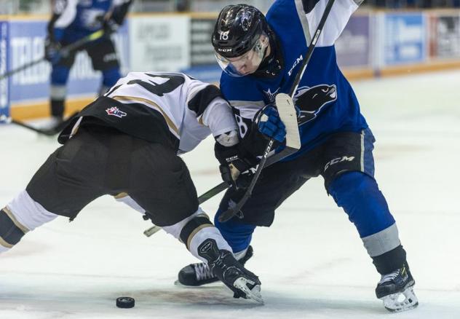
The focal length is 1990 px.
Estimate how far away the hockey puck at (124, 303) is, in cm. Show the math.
Edges: (115, 302), (135, 302)
Real span: about 5.7 cm
Span in pixels = 135 - 115 = 20 px
Depth = focal length * real span / span in pixels = 1990 * 5.7 / 20 = 567.1 cm
